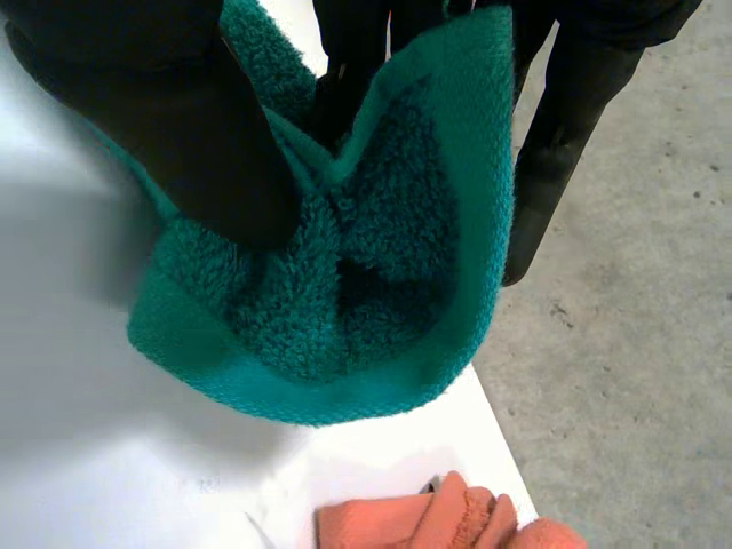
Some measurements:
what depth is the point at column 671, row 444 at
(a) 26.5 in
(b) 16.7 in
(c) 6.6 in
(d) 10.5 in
(b)
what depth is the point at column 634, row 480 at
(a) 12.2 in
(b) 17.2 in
(b)
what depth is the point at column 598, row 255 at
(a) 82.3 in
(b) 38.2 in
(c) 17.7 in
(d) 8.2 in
(c)
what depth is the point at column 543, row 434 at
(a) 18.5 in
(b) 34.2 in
(a)
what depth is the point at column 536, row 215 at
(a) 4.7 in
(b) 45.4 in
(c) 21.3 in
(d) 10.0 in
(a)
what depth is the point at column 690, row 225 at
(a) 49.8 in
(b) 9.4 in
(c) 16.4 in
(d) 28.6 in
(c)
